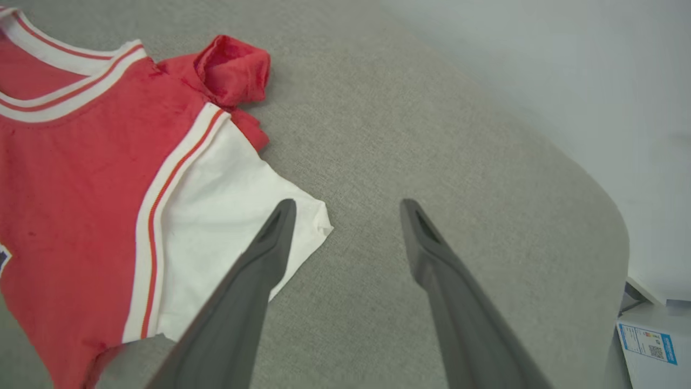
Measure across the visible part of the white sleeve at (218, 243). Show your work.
Actual span ≈ 12.2 cm
Edges: (159, 312), (279, 175)
Span in pixels = √((279 − 159)² + (312 − 175)²) = 182 px
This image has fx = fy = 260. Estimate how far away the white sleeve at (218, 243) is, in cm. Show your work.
Depth = focal length × actual span / span in pixels = 260 × 12.2 / 182 = 17.4 cm
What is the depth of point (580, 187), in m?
0.313
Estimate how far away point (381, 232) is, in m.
0.228
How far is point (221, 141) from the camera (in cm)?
18.2
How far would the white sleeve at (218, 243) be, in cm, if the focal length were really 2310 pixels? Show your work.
Depth = focal length × actual span / span in pixels = 2310 × 12.2 / 182 = 154.8 cm
